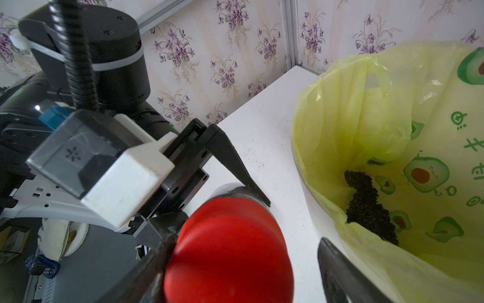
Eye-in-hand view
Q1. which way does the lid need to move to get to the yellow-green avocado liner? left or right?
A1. right

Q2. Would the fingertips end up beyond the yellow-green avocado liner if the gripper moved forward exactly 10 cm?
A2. No.

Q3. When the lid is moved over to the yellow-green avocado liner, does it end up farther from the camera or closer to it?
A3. farther

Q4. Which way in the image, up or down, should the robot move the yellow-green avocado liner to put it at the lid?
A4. down

